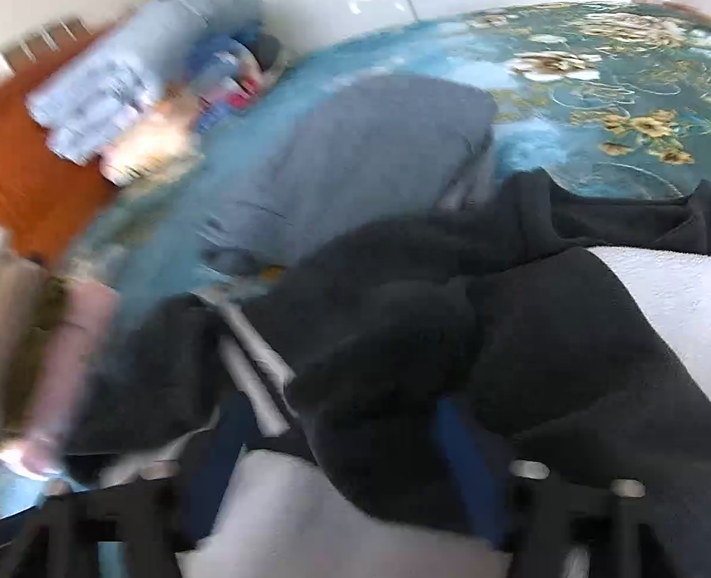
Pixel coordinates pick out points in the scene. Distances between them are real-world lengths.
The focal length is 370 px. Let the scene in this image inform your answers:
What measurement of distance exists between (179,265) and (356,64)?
0.689 meters

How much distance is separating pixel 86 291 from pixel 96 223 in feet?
2.176

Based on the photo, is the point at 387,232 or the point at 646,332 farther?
the point at 387,232

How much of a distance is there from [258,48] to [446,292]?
1.216 metres

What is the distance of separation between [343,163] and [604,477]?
0.846 feet

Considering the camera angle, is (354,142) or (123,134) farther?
(123,134)

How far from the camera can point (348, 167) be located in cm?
26.7

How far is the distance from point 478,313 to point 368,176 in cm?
14.7

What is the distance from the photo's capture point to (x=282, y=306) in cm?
19.9

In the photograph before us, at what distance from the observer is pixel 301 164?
28.4cm

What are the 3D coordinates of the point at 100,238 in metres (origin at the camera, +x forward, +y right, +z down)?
(0.677, -0.580, -0.121)

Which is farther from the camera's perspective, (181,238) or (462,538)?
(181,238)

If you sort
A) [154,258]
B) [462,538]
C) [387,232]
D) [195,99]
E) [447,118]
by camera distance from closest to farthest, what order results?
1. [462,538]
2. [387,232]
3. [447,118]
4. [154,258]
5. [195,99]

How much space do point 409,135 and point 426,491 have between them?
0.776 ft

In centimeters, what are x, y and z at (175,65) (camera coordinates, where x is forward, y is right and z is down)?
(64.8, -40.6, -52.4)

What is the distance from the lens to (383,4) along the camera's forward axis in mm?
1186

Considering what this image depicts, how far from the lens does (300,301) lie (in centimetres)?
19.6

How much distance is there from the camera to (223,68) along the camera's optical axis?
84.8 centimetres

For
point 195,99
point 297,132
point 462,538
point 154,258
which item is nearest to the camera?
point 462,538

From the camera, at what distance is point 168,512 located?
0.061 metres

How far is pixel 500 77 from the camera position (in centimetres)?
42.0

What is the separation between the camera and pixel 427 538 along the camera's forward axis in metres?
0.109

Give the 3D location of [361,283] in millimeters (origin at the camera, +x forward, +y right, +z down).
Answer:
(186, 3, -3)
